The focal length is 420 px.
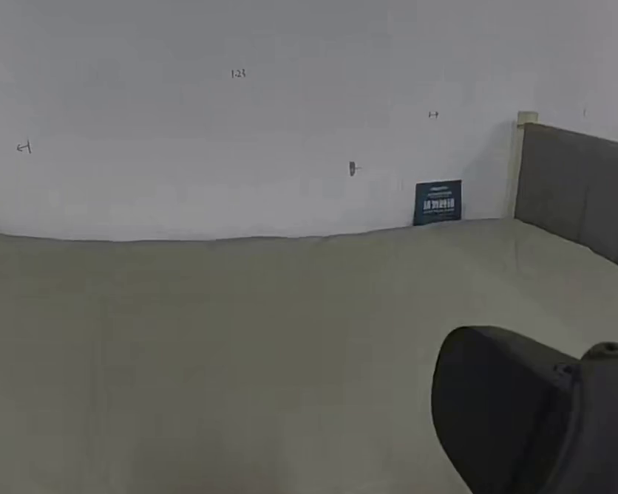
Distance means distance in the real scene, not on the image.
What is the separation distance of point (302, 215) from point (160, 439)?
84.9 cm

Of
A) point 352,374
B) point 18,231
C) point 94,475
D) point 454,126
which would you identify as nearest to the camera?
point 94,475

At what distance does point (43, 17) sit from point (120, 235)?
681 millimetres

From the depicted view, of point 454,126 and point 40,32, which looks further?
point 454,126

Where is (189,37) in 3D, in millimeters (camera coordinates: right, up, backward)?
(-306, 554, -980)

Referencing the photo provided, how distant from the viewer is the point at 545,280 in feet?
3.042

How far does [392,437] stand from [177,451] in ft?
0.923

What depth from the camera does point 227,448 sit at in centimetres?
52.2

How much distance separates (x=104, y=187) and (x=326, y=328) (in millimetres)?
743

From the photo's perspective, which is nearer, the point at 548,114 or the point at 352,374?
the point at 352,374

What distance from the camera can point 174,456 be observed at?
494 mm

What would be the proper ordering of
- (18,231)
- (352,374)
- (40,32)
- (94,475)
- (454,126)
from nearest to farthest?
1. (94,475)
2. (352,374)
3. (40,32)
4. (18,231)
5. (454,126)

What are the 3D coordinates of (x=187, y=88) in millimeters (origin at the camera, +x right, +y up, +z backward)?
(-322, 423, -1036)

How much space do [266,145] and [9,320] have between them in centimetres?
80.1

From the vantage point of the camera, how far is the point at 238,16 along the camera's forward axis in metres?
0.991

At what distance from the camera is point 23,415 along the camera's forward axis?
48.5cm

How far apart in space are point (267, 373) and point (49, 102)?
0.922 m

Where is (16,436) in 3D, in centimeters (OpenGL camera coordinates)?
(-36.1, -28.8, -44.8)

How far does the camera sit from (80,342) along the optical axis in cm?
66.6

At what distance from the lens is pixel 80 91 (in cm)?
96.5

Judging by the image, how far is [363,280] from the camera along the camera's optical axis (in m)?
0.979

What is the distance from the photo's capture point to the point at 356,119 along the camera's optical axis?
1.193 metres
